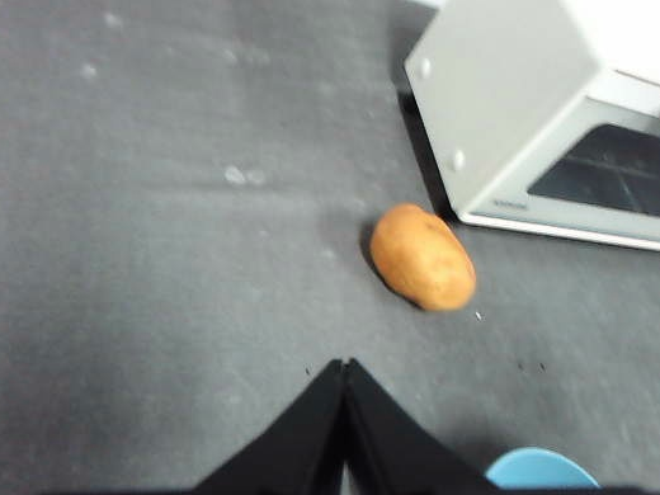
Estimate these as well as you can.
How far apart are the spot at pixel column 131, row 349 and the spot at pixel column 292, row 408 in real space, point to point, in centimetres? 27.1 cm
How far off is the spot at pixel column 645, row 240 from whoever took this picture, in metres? 0.600 m
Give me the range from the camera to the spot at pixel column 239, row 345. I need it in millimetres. 380 mm
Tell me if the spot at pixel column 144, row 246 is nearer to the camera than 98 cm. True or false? true
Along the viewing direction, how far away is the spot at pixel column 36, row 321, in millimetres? 337 mm
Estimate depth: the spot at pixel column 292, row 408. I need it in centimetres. 10.4 cm
